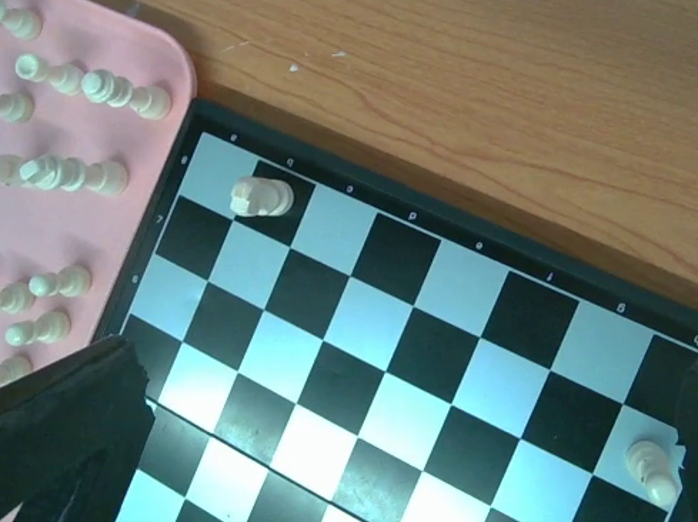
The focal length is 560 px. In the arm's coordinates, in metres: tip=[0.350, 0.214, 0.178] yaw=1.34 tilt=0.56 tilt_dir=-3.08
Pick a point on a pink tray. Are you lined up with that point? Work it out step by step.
Pink tray: pixel (14, 231)
Spot straight below the gripper: (481, 289)
Gap right in the image ≈ -0.254 m
Gap up in the image ≈ 0.023 m
Image right, in the arm's axes = (cos(yaw), sin(yaw)) = (cos(1.34), sin(1.34)) = (0.229, 0.973)
Image up, in the arm's axes = (-sin(yaw), cos(yaw)) = (-0.973, 0.229)
Move = gap right × image right + gap up × image up = -0.254 × (0.229, 0.973) + 0.023 × (-0.973, 0.229) = (-0.081, -0.242) m
Goal = tip + move = (0.350, 0.214) + (-0.081, -0.242) = (0.269, -0.028) m
Length of the move = √((-0.081)² + (-0.242)²) = 0.255 m
Lined up (within 0.02 m)? 0.255 ≥ 0.02, so no
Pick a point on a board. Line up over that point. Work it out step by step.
Board: pixel (373, 355)
Spot straight below the gripper: (481, 289)
Gap right in the image ≈ -0.047 m
Gap up in the image ≈ -0.030 m
Image right, in the arm's axes = (cos(yaw), sin(yaw)) = (cos(1.34), sin(1.34)) = (0.229, 0.973)
Image up, in the arm's axes = (-sin(yaw), cos(yaw)) = (-0.973, 0.229)
Move = gap right × image right + gap up × image up = -0.047 × (0.229, 0.973) + (-0.030) × (-0.973, 0.229) = (0.018, -0.053) m
Goal = tip + move = (0.350, 0.214) + (0.018, -0.053) = (0.368, 0.161) m
Length of the move = √(0.018² + (-0.053)²) = 0.056 m
Lined up before moving (within 0.02 m)? 0.056 ≥ 0.02, so no
